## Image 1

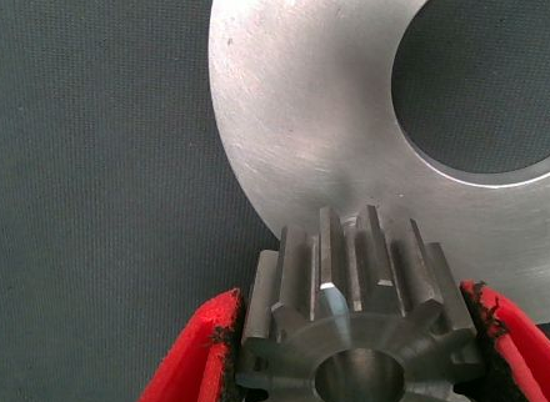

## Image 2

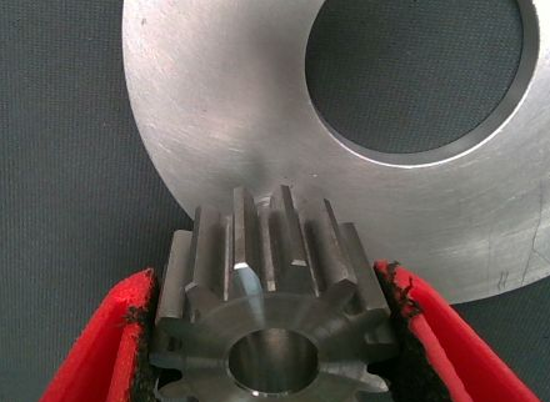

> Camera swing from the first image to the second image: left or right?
Right
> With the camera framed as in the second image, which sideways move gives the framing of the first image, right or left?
Left
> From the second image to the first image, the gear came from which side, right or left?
Left
